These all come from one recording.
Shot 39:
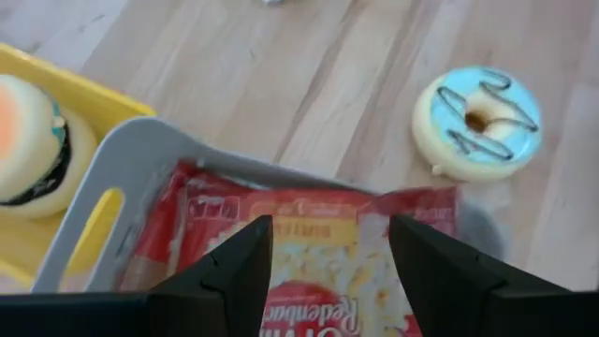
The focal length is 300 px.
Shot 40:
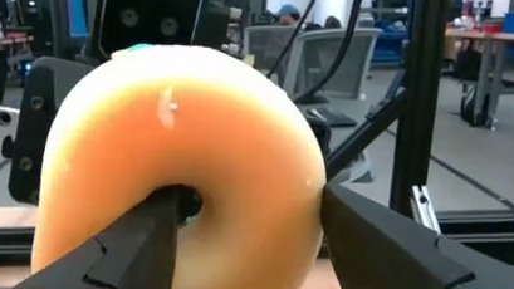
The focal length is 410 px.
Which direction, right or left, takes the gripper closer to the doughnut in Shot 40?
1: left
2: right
1
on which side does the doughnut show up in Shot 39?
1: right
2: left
1
